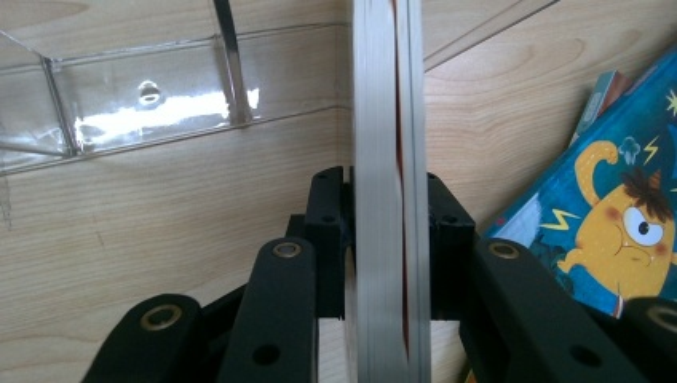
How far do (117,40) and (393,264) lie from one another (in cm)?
17.7

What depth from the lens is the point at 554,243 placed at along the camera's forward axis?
202mm

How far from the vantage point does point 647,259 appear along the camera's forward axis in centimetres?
22.0

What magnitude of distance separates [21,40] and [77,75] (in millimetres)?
26

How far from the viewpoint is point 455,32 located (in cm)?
21.2

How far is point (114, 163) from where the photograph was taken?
0.562 feet

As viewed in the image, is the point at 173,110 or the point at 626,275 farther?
the point at 626,275

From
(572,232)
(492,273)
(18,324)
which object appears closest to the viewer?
(492,273)

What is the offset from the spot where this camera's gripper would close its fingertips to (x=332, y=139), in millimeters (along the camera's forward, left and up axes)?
(85, 13, 31)

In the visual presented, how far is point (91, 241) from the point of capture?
0.171 m

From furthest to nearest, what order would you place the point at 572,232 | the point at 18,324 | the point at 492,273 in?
the point at 572,232
the point at 18,324
the point at 492,273

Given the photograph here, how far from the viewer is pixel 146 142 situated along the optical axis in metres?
0.174

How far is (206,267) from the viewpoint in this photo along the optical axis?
0.184m

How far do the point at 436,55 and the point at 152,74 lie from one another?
0.523ft

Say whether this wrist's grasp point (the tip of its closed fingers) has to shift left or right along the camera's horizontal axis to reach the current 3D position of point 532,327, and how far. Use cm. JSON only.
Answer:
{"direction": "right", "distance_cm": 2.0}

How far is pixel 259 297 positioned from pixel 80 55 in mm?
174

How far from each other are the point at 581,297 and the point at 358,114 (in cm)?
21.1

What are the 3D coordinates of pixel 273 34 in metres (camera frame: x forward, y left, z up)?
(0.186, 0.035, 0.085)

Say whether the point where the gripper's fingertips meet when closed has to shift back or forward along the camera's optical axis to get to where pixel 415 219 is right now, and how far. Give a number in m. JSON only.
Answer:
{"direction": "back", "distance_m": 0.035}

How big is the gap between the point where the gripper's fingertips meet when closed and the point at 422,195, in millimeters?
35

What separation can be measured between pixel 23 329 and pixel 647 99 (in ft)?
1.208

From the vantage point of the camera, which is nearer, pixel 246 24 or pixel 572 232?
pixel 246 24

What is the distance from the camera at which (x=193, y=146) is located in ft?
0.590

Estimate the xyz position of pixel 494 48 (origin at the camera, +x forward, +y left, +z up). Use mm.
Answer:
(219, -99, 91)

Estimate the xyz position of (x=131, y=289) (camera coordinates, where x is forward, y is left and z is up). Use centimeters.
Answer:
(17.6, 10.6, -5.0)

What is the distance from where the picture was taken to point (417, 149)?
8.0 centimetres

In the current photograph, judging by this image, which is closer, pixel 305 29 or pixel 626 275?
pixel 305 29
